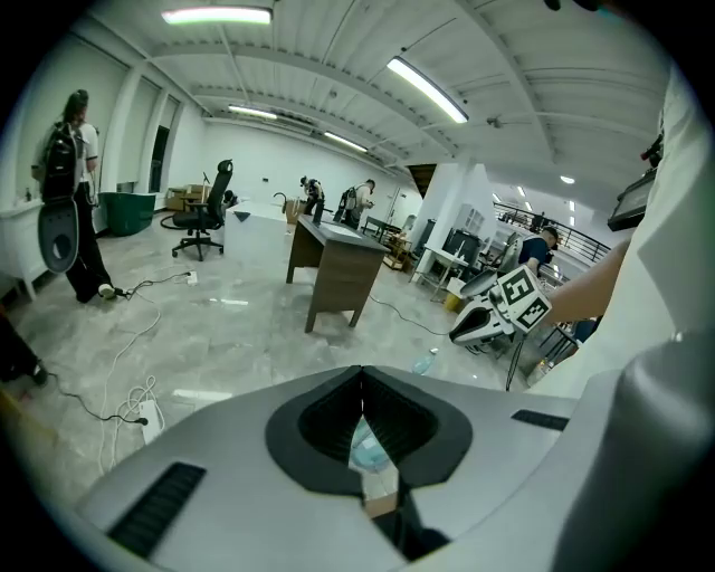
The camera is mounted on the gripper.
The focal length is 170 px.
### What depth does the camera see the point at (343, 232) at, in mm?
1204 millimeters from the camera.

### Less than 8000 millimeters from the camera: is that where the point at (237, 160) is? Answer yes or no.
yes

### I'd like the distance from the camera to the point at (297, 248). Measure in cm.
It's 158.2 centimeters away.

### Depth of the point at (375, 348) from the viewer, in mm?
Depth: 1332 millimeters.

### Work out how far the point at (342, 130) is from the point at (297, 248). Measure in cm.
Estimated: 362.6 centimeters.

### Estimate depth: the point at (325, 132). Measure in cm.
It's 331.8 centimeters away.

